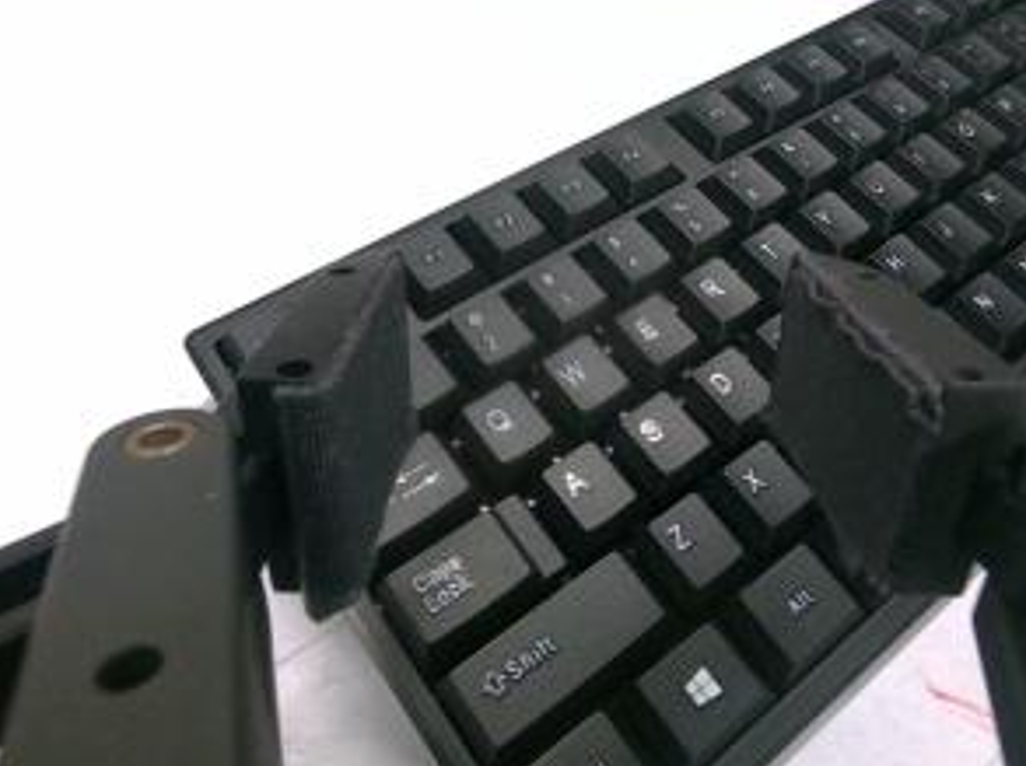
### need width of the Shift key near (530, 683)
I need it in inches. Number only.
0.7

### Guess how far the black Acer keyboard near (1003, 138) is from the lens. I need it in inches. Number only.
7.8

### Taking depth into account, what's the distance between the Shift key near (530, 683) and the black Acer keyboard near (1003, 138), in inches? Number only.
7.2

